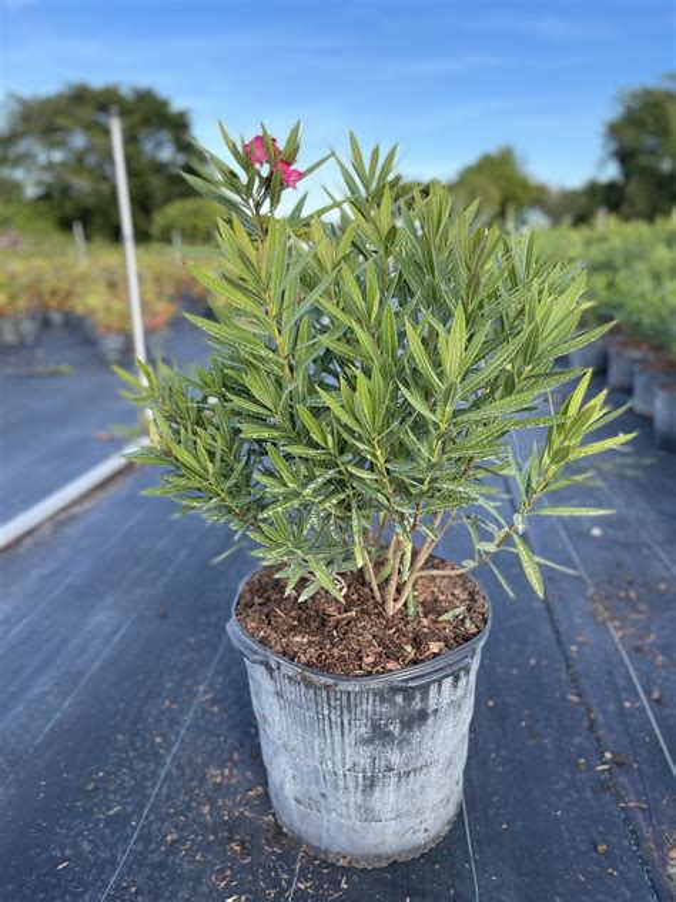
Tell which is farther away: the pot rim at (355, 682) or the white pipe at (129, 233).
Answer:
The more distant is the white pipe.
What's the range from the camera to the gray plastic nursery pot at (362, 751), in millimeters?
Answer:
The depth is 1026 millimeters.
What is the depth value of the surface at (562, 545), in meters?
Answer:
1.868 meters.
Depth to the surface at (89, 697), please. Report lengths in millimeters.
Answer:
Roughly 1383 millimeters.
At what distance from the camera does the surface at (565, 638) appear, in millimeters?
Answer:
About 1516 millimeters from the camera.
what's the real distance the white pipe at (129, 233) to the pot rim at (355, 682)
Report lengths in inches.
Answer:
71.3 inches or so.
